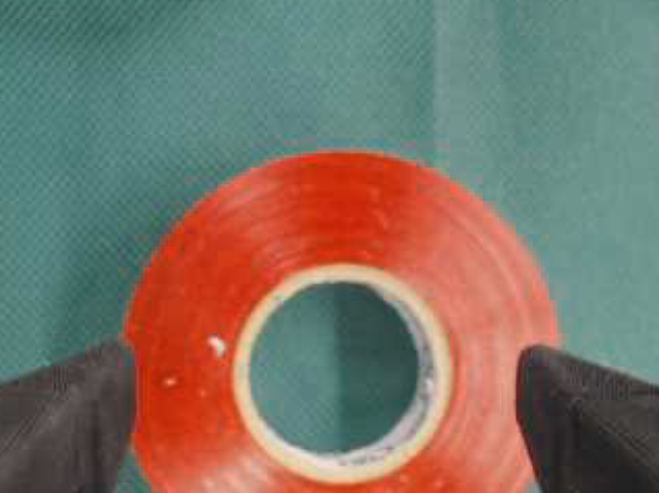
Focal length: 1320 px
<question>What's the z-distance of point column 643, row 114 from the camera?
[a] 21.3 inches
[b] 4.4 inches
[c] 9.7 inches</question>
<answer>[c]</answer>
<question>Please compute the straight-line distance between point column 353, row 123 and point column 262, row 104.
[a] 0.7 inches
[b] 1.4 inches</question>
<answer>[a]</answer>
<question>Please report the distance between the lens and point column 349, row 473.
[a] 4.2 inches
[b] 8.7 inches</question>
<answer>[b]</answer>
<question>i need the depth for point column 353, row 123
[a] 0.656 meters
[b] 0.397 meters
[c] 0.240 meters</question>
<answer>[c]</answer>
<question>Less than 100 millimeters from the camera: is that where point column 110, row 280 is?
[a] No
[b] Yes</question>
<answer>[a]</answer>
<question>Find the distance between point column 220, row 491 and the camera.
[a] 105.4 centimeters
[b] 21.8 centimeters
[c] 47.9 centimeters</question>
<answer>[b]</answer>
